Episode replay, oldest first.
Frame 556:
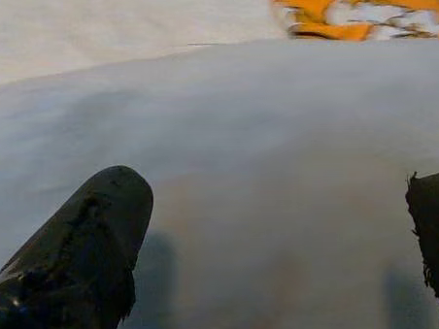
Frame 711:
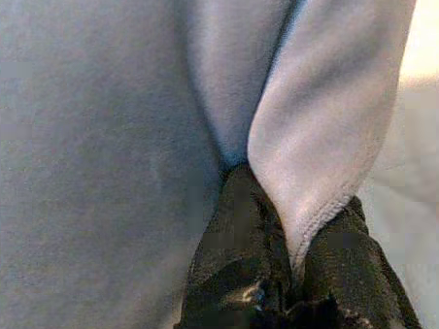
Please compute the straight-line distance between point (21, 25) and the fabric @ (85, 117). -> The estimated distance from the fabric @ (85, 117) to point (21, 25) is 21 mm.
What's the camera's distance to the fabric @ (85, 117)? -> Measured from the camera, the fabric @ (85, 117) is 77 mm away.
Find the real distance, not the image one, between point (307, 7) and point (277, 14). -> Straight-line distance, point (307, 7) to point (277, 14): 6 mm.
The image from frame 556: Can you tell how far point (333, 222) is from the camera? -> Relative to the camera, point (333, 222) sits at a depth of 127 mm.
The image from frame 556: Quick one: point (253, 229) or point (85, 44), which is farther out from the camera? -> Out of point (85, 44) and point (253, 229), the one further from the camera is point (85, 44).
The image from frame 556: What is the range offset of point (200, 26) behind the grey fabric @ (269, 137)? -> The extra depth of point (200, 26) over the grey fabric @ (269, 137) is 463 mm.
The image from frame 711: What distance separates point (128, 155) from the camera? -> From where the picture was taken, point (128, 155) is about 82 mm away.
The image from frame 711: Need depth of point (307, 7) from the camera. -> The distance from the camera to point (307, 7) is 71 mm.
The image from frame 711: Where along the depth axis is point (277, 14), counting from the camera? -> Point (277, 14) has a depth from the camera of 73 mm.
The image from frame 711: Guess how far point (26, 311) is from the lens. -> The estimated depth of point (26, 311) from the camera is 77 mm.
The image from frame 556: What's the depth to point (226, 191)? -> Looking through the camera, point (226, 191) is about 130 mm away.
